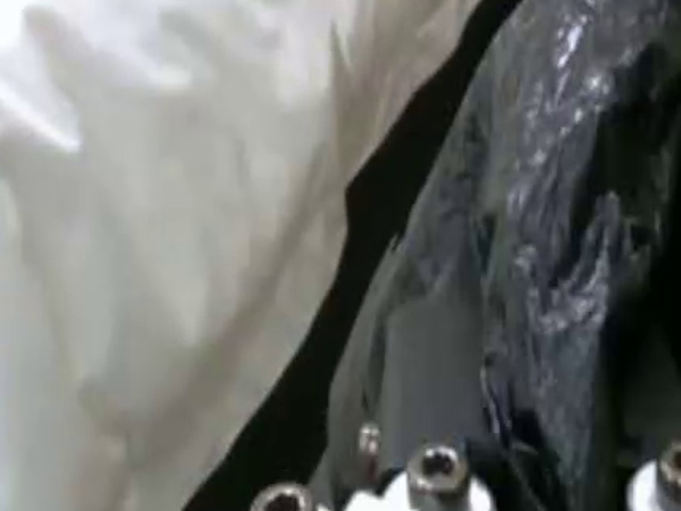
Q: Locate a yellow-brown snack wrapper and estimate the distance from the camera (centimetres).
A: not in the image
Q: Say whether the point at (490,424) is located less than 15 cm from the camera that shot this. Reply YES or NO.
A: YES
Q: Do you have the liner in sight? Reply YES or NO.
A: YES
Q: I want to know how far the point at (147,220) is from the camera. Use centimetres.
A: 40 cm
